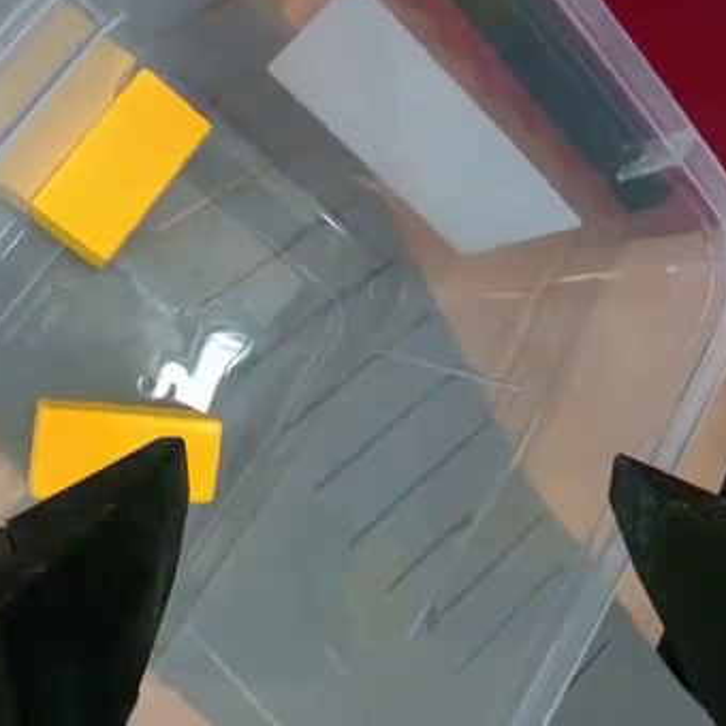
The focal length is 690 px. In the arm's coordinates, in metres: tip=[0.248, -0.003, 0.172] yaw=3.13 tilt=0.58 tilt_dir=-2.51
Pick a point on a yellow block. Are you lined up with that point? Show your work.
Yellow block: at (118, 171)
Where the gripper would land: (145, 390)
Offset right in the image ≈ -0.017 m
Offset up in the image ≈ 0.076 m
Image right, in the arm's axes = (cos(yaw), sin(yaw)) = (cos(3.13), sin(3.13)) = (-1.000, 0.012)
Image up, in the arm's axes = (-sin(yaw), cos(yaw)) = (-0.012, -1.000)
Move = offset right * image right + offset up * image up = -0.017 * (-1.000, 0.012) + 0.076 * (-0.012, -1.000) = (0.016, -0.076) m
New position = tip + move = (0.248, -0.003) + (0.016, -0.076) = (0.264, -0.079) m
Distance to move = sqrt(0.016^2 + (-0.076)^2) = 0.078 m
Lined up (within 0.02 m)? 0.078 >= 0.02, so no
